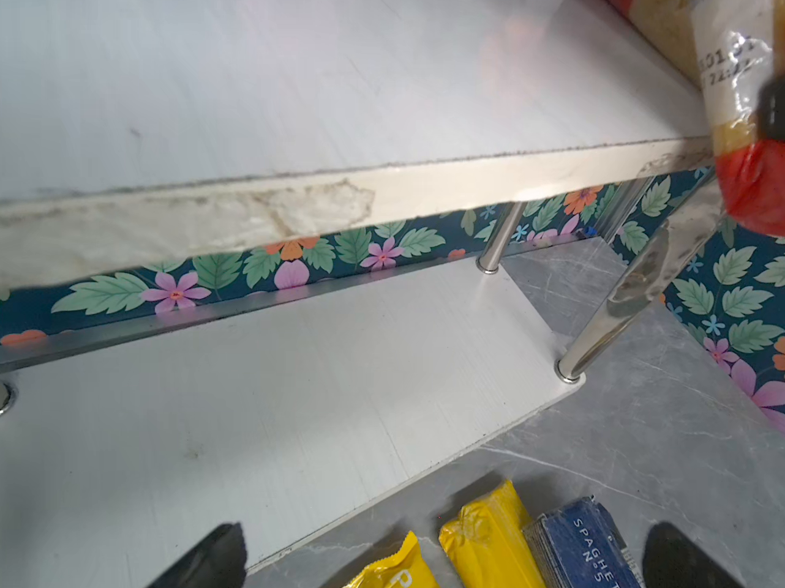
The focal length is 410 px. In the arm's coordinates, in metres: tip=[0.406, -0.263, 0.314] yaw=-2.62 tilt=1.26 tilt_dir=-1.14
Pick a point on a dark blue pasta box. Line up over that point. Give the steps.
Dark blue pasta box: at (576, 542)
Where the gripper would land: below the picture
Error right in the picture ≈ 0.178 m
Error up in the picture ≈ 0.083 m
Picture right, in the arm's axes = (cos(yaw), sin(yaw)) = (cos(-2.62), sin(-2.62)) = (-0.867, -0.498)
Picture up, in the arm's axes = (-sin(yaw), cos(yaw)) = (0.498, -0.867)
Move = error right · picture right + error up · picture up = 0.178 · (-0.867, -0.498) + 0.083 · (0.498, -0.867) = (-0.113, -0.161) m
Goal = tip + move = (0.406, -0.263) + (-0.113, -0.161) = (0.293, -0.424) m
Distance to move = √((-0.113)² + (-0.161)²) = 0.197 m
Lined up to begin with (within 0.02 m)? 0.197 ≥ 0.02, so no
